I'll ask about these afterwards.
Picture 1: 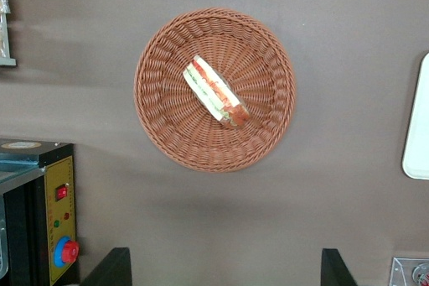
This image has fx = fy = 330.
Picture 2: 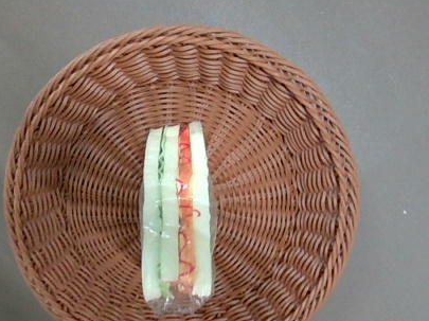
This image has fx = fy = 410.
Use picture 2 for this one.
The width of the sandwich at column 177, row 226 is 0.05 metres.
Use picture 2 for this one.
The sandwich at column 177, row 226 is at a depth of 0.29 metres.
